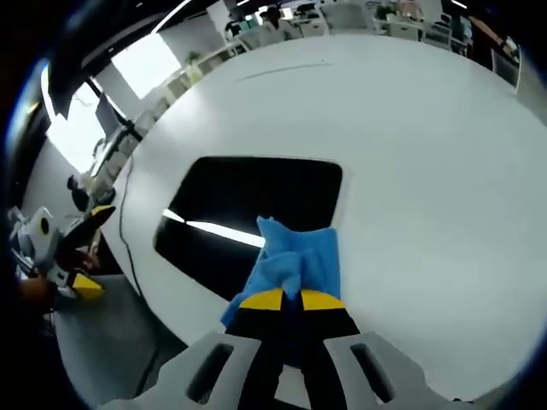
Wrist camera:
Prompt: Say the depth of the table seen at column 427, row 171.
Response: I'd estimate 13.9 cm.

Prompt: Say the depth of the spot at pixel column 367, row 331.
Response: I'd estimate 10.0 cm.

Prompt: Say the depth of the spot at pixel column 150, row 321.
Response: I'd estimate 15.4 cm.

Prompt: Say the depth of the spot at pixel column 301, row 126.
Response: I'd estimate 22.2 cm.

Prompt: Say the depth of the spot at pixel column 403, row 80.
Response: I'd estimate 22.4 cm.

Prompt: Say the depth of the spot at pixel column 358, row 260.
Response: I'd estimate 12.9 cm.

